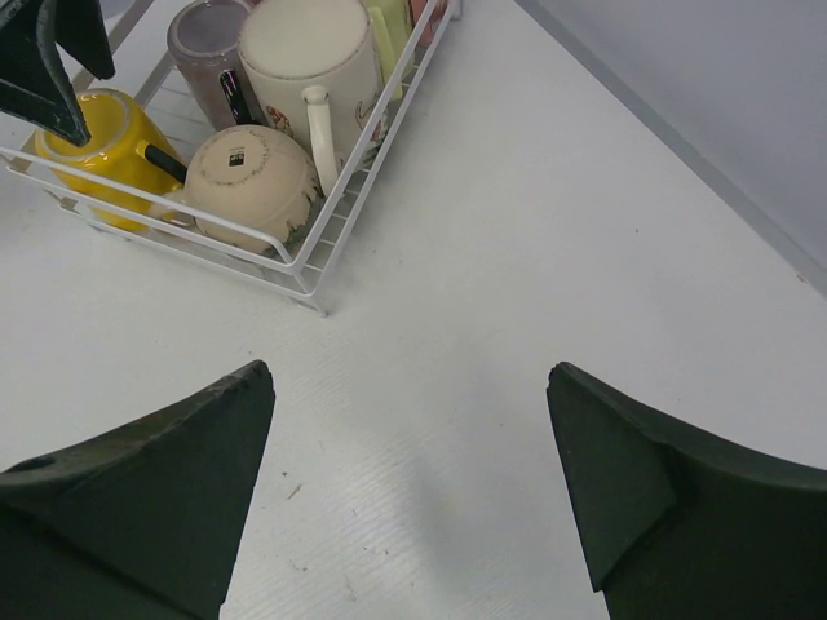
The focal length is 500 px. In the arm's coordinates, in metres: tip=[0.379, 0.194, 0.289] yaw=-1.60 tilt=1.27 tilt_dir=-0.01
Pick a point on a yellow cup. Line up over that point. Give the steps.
Yellow cup: pixel (122, 129)
Where the gripper would land: (430, 463)
Gap right in the image ≈ -0.229 m
Gap up in the image ≈ 0.228 m
Image right, in the arm's axes = (cos(yaw), sin(yaw)) = (cos(-1.60), sin(-1.60)) = (-0.029, -1.000)
Image up, in the arm's axes = (-sin(yaw), cos(yaw)) = (1.000, -0.029)
Move = gap right × image right + gap up × image up = -0.229 × (-0.029, -1.000) + 0.228 × (1.000, -0.029) = (0.235, 0.222) m
Goal = tip + move = (0.379, 0.194) + (0.235, 0.222) = (0.614, 0.416) m
Distance to move = √(0.235² + 0.222²) = 0.323 m
Lined up to begin with (within 0.02 m)? 0.323 ≥ 0.02, so no
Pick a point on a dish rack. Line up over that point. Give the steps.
Dish rack: pixel (297, 274)
Where the gripper would land: (430, 463)
Gap right in the image ≈ -0.096 m
Gap up in the image ≈ 0.126 m
Image right, in the arm's axes = (cos(yaw), sin(yaw)) = (cos(-1.60), sin(-1.60)) = (-0.029, -1.000)
Image up, in the arm's axes = (-sin(yaw), cos(yaw)) = (1.000, -0.029)
Move = gap right × image right + gap up × image up = -0.096 × (-0.029, -1.000) + 0.126 × (1.000, -0.029) = (0.129, 0.092) m
Goal = tip + move = (0.379, 0.194) + (0.129, 0.092) = (0.508, 0.286) m
Distance to move = √(0.129² + 0.092²) = 0.158 m
Lined up to begin with (within 0.02 m)? 0.158 ≥ 0.02, so no
